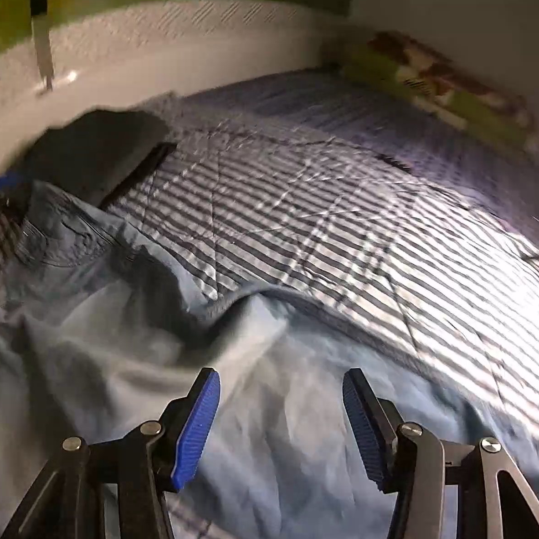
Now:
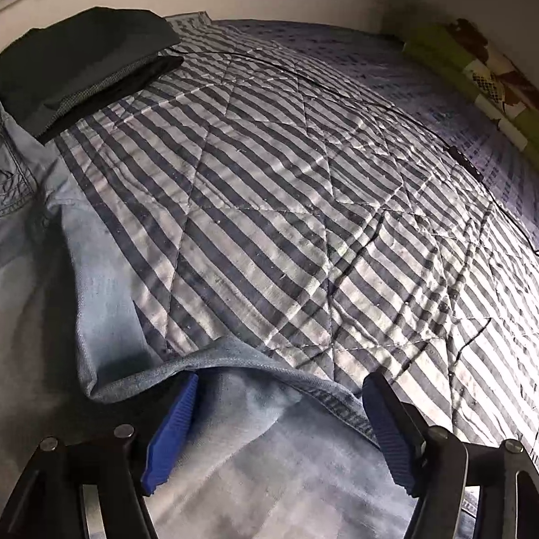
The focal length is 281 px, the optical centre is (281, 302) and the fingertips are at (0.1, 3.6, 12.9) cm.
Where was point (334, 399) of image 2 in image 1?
[314, 306]
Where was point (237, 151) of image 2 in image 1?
[233, 202]
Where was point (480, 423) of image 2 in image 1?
[430, 322]
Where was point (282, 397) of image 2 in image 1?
[285, 311]
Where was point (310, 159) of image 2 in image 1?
[278, 196]
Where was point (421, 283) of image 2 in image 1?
[361, 249]
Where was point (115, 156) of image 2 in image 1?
[158, 217]
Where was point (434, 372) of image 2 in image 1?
[381, 295]
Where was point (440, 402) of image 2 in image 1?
[391, 312]
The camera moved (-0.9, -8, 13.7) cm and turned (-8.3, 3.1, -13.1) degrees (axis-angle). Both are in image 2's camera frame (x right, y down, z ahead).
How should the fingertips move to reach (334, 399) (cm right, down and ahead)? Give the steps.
In image 1: (314, 306)
Lens distortion: small
Corrected for the turn = (314, 306) rotated by (8.3, -3.1, 13.1) degrees = (302, 271)
Disparity in y = 271 - 399 = -128 px
Pixels from centre = 271 - 302 = -31 px
Depth = (focal length · move down - pixels from centre · move ahead) / disparity = (281 · (-8) - (-31) · 13.7) / (-128) = (-2248 - (-424.7)) / (-128) = -1823.3 / (-128) = 14.2 cm
Right of the camera ≈ 2.9 cm
Down from the camera ≈ 5.2 cm
From the fingertips = (right, down, depth) - fingertips = (2.9, 5.2, 14.2) - (0.1, 3.6, 12.9) = (2.8, 1.6, 1.3) cm
Between the fingers? no
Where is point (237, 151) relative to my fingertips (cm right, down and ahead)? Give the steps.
In image 1: (233, 202)
Lens distortion: too large to triangulate
Depth by eye ≈ 22.0 cm
Right of the camera ≈ -3.8 cm
Down from the camera ≈ -13.2 cm
From the fingertips = (right, down, depth) - fingertips = (-3.8, -13.2, 22.0) - (0.1, 3.6, 12.9) = (-3.9, -16.8, 9.1) cm
Between the fingers? no
